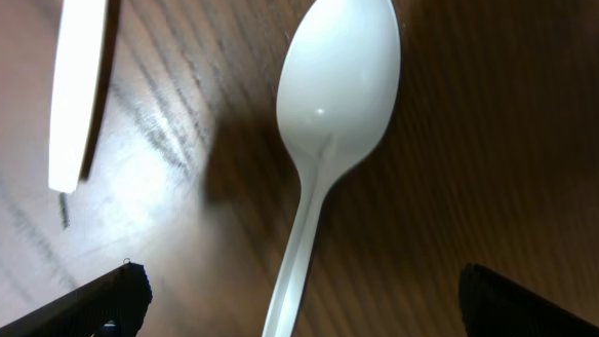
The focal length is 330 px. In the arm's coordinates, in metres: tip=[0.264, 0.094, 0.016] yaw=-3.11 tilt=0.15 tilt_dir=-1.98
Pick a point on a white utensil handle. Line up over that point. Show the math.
White utensil handle: pixel (289, 286)
Where the gripper would land: (292, 230)
Offset right in the image ≈ -0.002 m
Offset up in the image ≈ -0.025 m
Image right, in the arm's axes = (cos(yaw), sin(yaw)) = (cos(-3.11), sin(-3.11)) = (-1.000, -0.032)
Image up, in the arm's axes = (-sin(yaw), cos(yaw)) = (0.032, -1.000)
Move = offset right · image right + offset up · image up = -0.002 · (-1.000, -0.032) + (-0.025) · (0.032, -1.000) = (0.001, 0.025) m
New position = tip + move = (0.264, 0.094) + (0.001, 0.025) = (0.265, 0.119) m
Length of the move = √(0.001² + 0.025²) = 0.025 m
Lined up already (within 0.02 m)? 0.025 ≥ 0.02, so no
